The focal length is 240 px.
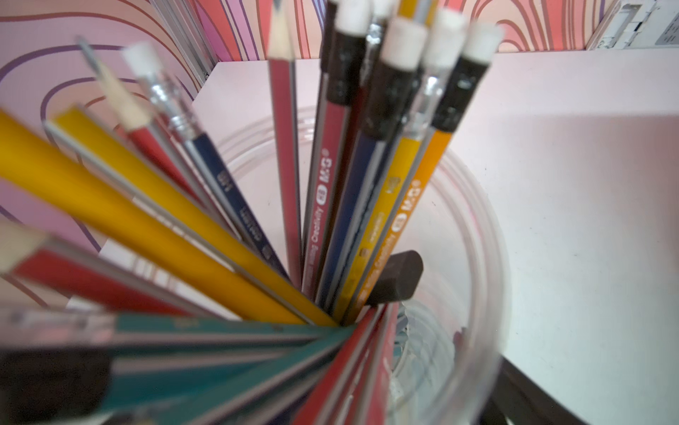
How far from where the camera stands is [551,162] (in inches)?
9.14

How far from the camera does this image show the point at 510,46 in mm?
345

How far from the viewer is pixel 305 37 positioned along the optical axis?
36.2cm

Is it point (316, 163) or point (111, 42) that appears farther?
point (111, 42)

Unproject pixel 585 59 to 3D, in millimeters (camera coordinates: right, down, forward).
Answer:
(314, -179, 303)

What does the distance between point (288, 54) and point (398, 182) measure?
0.041 meters

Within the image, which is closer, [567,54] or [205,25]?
[567,54]

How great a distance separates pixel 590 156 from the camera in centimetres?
23.1

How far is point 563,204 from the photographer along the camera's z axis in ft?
0.687

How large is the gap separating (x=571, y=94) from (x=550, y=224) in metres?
0.180

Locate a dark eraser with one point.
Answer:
(398, 273)

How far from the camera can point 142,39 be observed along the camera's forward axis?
0.992 feet

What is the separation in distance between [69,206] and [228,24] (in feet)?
1.414

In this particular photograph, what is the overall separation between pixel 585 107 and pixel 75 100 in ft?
1.786

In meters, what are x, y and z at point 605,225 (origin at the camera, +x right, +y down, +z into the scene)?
(0.220, 0.013, 0.196)

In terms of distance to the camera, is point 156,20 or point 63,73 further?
point 156,20

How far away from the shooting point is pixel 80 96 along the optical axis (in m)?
0.247

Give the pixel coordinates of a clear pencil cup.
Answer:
[474, 239]

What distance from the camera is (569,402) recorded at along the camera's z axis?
5.74 inches
